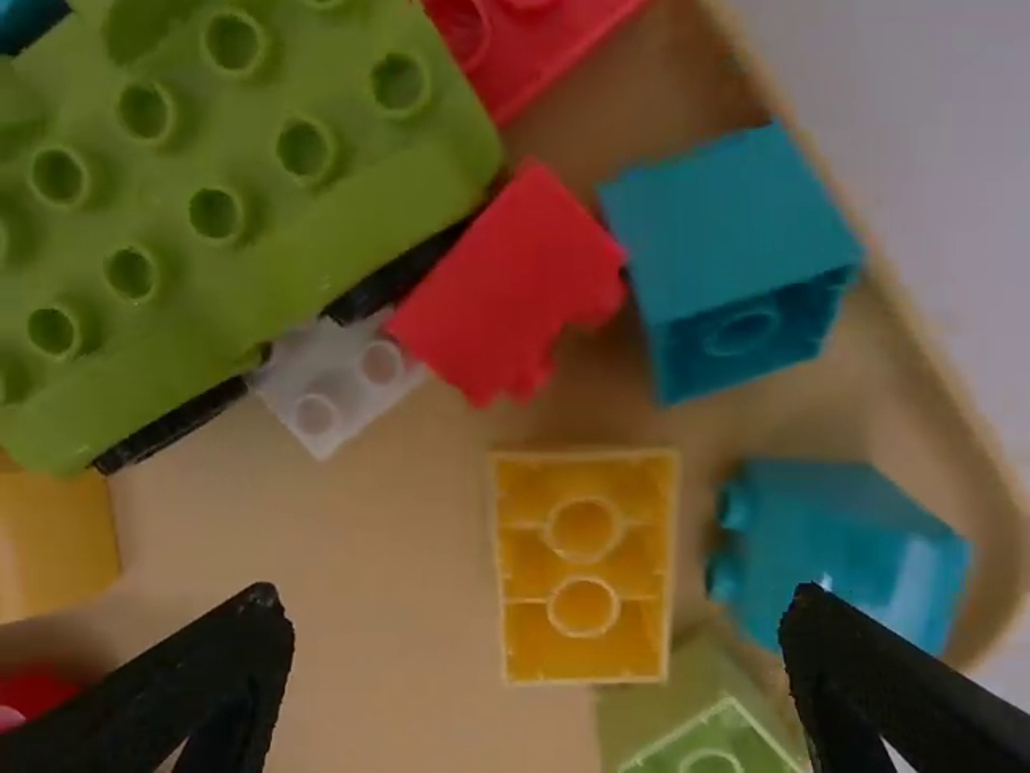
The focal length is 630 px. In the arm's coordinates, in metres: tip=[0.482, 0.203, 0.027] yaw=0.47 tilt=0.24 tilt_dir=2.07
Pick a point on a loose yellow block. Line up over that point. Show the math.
Loose yellow block: pixel (583, 559)
Spot straight below the gripper: (532, 554)
Error right in the picture ≈ 0.009 m
Error up in the picture ≈ 0.000 m
Picture right, in the arm's axes = (cos(yaw), sin(yaw)) = (cos(0.47), sin(0.47)) = (0.892, 0.453)
Picture up, in the arm's axes = (-sin(yaw), cos(yaw)) = (-0.453, 0.892)
Move = error right * picture right + error up * picture up = 0.009 * (0.892, 0.453) + 0.000 * (-0.453, 0.892) = (0.008, 0.004) m
Goal = tip + move = (0.482, 0.203) + (0.008, 0.004) = (0.490, 0.207) m
Distance to move = sqrt(0.008^2 + 0.004^2) = 0.009 m
Already lined up (within 0.02 m)? 0.009 < 0.02, so yes
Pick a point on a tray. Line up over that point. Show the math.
Tray: pixel (370, 564)
Spot straight below the gripper: (532, 554)
Error right in the picture ≈ -0.036 m
Error up in the picture ≈ -0.013 m
Picture right, in the arm's axes = (cos(yaw), sin(yaw)) = (cos(0.47), sin(0.47)) = (0.892, 0.453)
Picture up, in the arm's axes = (-sin(yaw), cos(yaw)) = (-0.453, 0.892)
Move = error right * picture right + error up * picture up = -0.036 * (0.892, 0.453) + (-0.013) * (-0.453, 0.892) = (-0.026, -0.028) m
Goal = tip + move = (0.482, 0.203) + (-0.026, -0.028) = (0.456, 0.175) m
Distance to move = sqrt((-0.026)^2 + (-0.028)^2) = 0.038 m
Already lined up (within 0.02 m)? 0.038 >= 0.02, so no
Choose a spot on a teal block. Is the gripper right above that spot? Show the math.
Teal block: pixel (845, 548)
Spot straight below the gripper: (532, 554)
Error right in the picture ≈ 0.055 m
Error up in the picture ≈ 0.004 m
Picture right, in the arm's axes = (cos(yaw), sin(yaw)) = (cos(0.47), sin(0.47)) = (0.892, 0.453)
Picture up, in the arm's axes = (-sin(yaw), cos(yaw)) = (-0.453, 0.892)
Move = error right * picture right + error up * picture up = 0.055 * (0.892, 0.453) + 0.004 * (-0.453, 0.892) = (0.047, 0.028) m
Goal = tip + move = (0.482, 0.203) + (0.047, 0.028) = (0.529, 0.231) m
Distance to move = sqrt(0.047^2 + 0.028^2) = 0.055 m
Lined up (within 0.02 m)? 0.055 >= 0.02, so no
